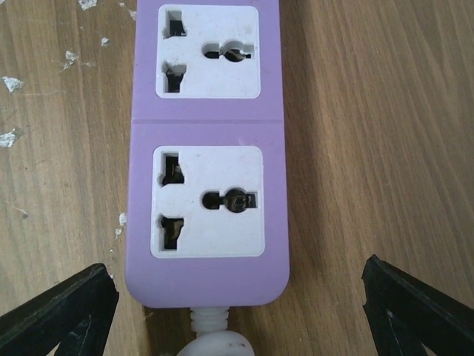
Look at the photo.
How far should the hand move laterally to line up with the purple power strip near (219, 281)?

6 millimetres to the left

